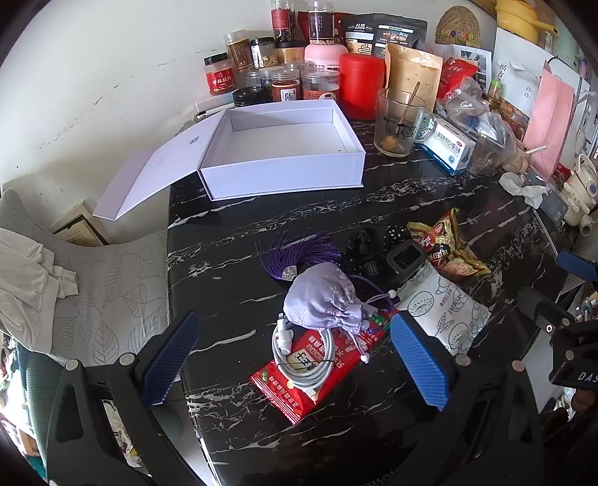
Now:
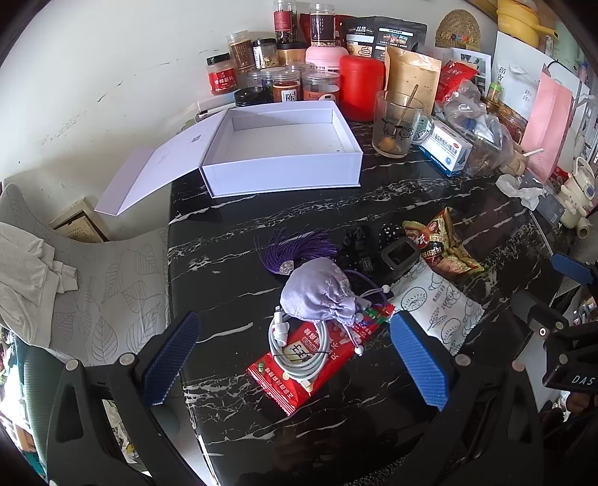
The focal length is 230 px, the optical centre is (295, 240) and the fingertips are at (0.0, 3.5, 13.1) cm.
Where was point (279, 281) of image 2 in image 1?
[281, 287]
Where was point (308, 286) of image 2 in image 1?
[312, 293]
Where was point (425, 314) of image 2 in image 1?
[432, 319]
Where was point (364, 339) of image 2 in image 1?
[371, 346]
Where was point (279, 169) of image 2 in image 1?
[279, 171]
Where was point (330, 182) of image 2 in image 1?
[332, 183]
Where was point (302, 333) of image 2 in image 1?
[306, 341]
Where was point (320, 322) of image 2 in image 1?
[325, 330]
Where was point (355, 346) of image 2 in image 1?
[361, 354]
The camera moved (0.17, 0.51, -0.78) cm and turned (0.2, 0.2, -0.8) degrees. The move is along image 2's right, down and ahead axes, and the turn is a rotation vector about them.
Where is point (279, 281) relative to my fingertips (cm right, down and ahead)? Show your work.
Match in image 1: (281, 287)
Lens distortion: small
Corrected for the turn = (281, 287) rotated by (-0.2, -0.2, 0.8) degrees = (280, 288)
Shift in y = 288 - 281 = 7 px, too small to triangulate
Depth by eye ≈ 24.9 cm
Right of the camera = (x - centre x) * depth / focal length = (279 - 295) * 24.9 / 230 = -1.7 cm
Down from the camera = (y - centre y) * depth / focal length = (281 - 240) * 24.9 / 230 = 4.4 cm
Offset = (right, down, depth) - fingertips = (-1.7, 4.4, 24.9) - (0.0, 3.5, 13.1) = (-1.7, 0.9, 11.8) cm
Between the fingers? no
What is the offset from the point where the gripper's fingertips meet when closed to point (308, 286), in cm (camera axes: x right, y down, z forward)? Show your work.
Match in image 1: (312, 293)
Lens distortion: small
Corrected for the turn = (312, 293) rotated by (-0.2, -0.2, 0.8) degrees = (310, 294)
Shift in y = 294 - 286 = 8 px, too small to triangulate
Depth by eye ≈ 18.6 cm
Right of the camera = (x - centre x) * depth / focal length = (308 - 295) * 18.6 / 230 = 1.1 cm
Down from the camera = (y - centre y) * depth / focal length = (286 - 240) * 18.6 / 230 = 3.7 cm
Offset = (right, down, depth) - fingertips = (1.1, 3.7, 18.6) - (0.0, 3.5, 13.1) = (1.1, 0.2, 5.5) cm
Between the fingers? no
